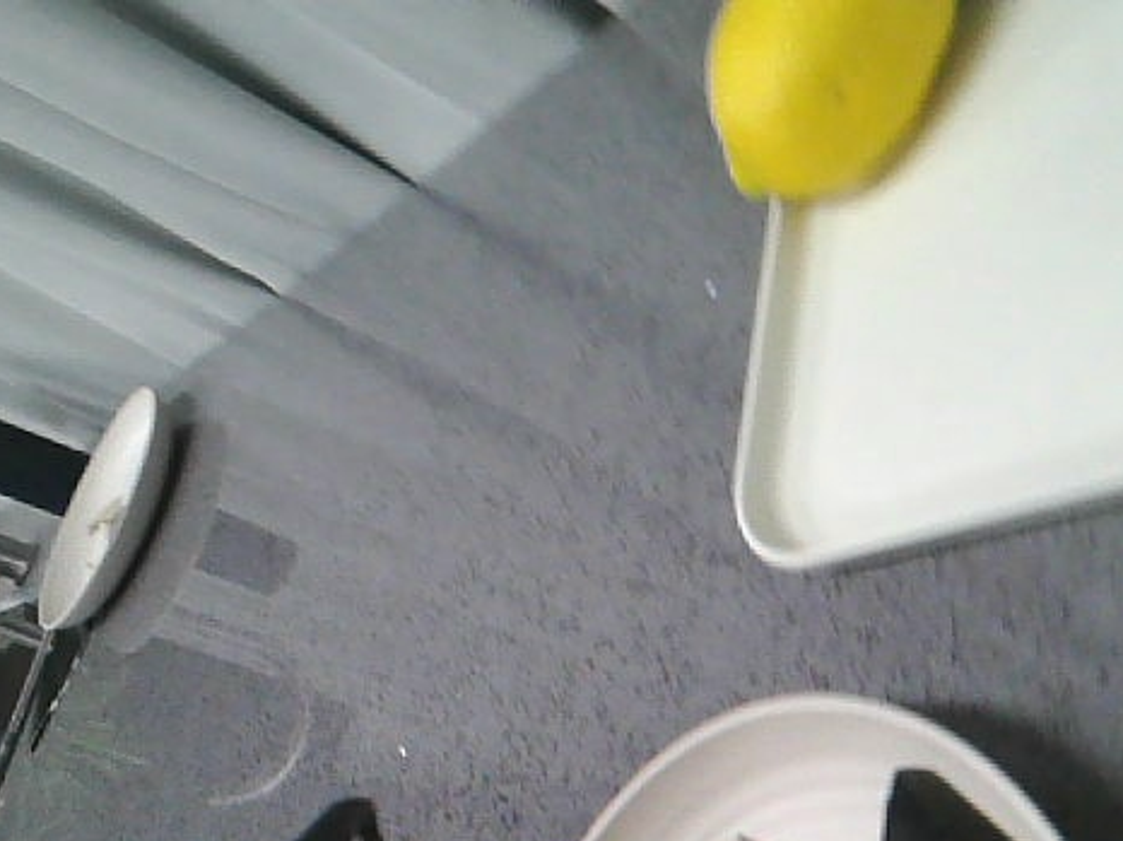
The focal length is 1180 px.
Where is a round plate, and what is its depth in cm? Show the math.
Pixel: (140, 432)
Edge pixels: (59, 628), (158, 401)
Apparent size = sqrt((158 - 59)^2 + (628 - 401)^2) = 248 px
Actual size: about 20.4 cm
Distance = focal length * actual size / apparent size = 1180 * 20.4 / 248 = 97.1 cm
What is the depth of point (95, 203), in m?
0.868
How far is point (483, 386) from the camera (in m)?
0.543
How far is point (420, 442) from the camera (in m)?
0.575
